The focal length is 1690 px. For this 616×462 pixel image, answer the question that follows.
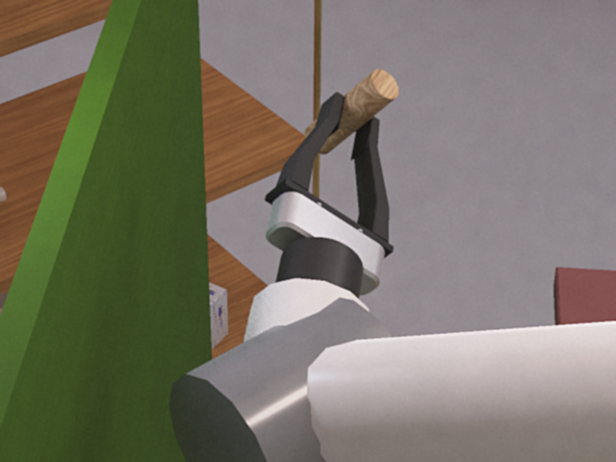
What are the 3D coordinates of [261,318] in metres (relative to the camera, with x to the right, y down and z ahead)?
(-0.028, 0.052, 1.005)

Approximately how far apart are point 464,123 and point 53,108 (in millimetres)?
1184

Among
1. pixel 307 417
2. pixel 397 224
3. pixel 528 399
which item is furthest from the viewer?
pixel 397 224

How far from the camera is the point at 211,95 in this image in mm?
2082

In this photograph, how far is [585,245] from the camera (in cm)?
279.7

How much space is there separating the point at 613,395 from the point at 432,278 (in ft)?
6.18

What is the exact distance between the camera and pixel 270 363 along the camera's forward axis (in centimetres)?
95.3

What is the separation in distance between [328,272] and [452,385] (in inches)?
6.36

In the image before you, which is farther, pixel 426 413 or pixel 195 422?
pixel 195 422

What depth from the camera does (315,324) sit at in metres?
0.98

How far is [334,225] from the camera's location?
107.5 cm

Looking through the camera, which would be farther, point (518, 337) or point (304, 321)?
point (304, 321)

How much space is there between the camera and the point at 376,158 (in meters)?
1.14

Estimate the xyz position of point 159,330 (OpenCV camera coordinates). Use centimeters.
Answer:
(-12.0, 8.0, 135.7)

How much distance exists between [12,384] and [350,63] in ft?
7.93

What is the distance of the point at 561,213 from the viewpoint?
286.8 centimetres

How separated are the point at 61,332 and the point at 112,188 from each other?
0.528ft

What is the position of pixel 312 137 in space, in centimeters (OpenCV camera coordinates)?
(0.3, -6.2, 111.0)

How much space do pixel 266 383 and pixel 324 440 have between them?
46mm

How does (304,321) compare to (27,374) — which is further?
(304,321)

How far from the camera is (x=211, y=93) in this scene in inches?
82.11

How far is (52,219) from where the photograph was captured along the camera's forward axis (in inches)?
38.64

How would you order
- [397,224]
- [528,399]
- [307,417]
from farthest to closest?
1. [397,224]
2. [307,417]
3. [528,399]
